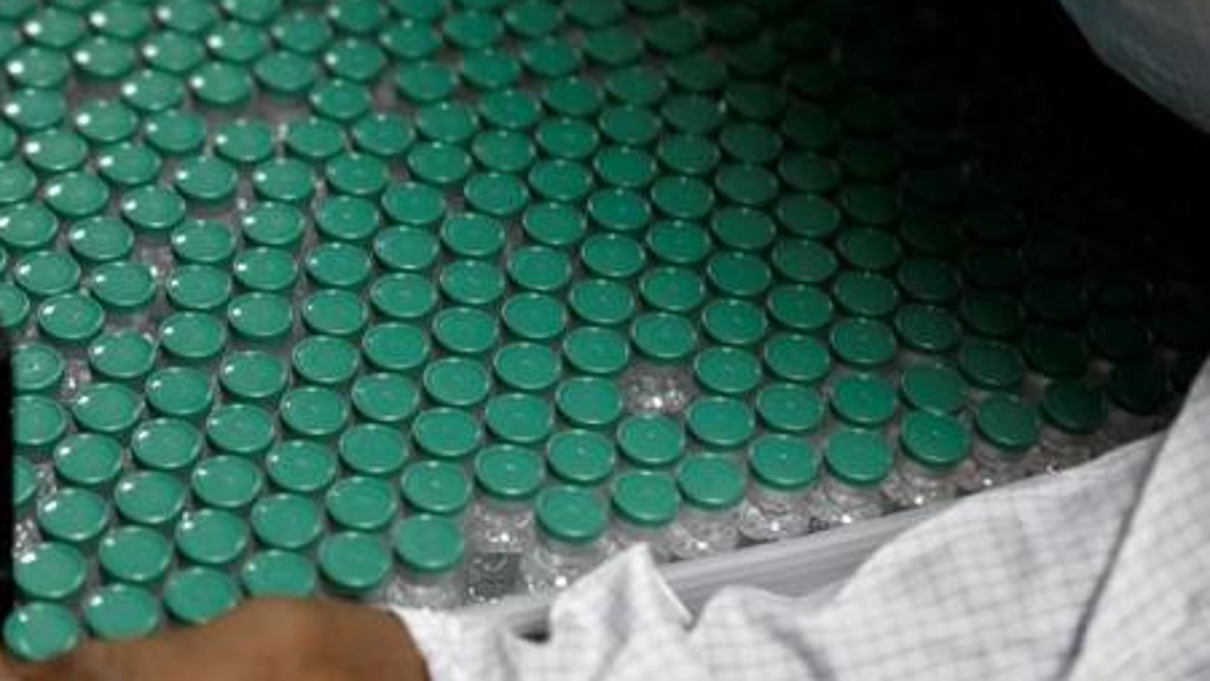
**Question:** Looking at this photo, what's the depth of the vial at pixel x=500, y=521? In inches, please. No need to be exact. Format: JSON
**Answer:** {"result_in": 28}

